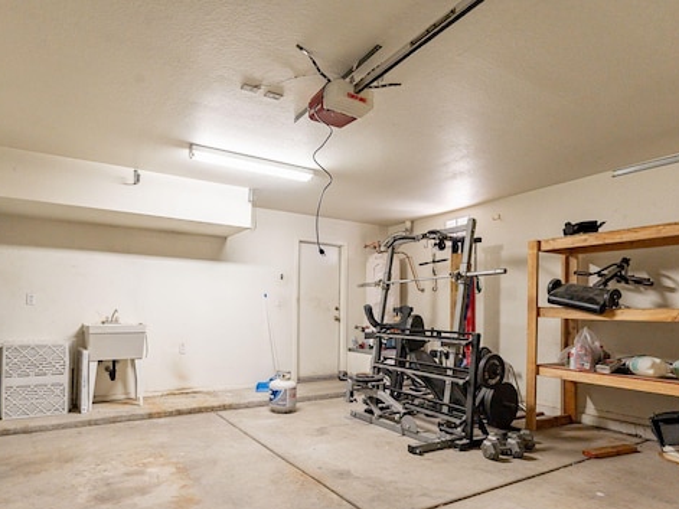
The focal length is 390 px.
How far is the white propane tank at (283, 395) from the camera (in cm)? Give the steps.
Opposite edges: (283, 377), (283, 413)
Real span ≈ 38.7 cm
Apparent span = 413 - 377 = 36 px
Depth = focal length · real span / apparent span = 390 · 38.7 / 36 = 419.3 cm
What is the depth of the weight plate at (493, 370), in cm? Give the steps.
Opposite edges: (490, 352), (490, 387)
Real span ≈ 29.7 cm
Apparent span = 387 - 352 = 35 px
Depth = focal length · real span / apparent span = 390 · 29.7 / 35 = 330.9 cm
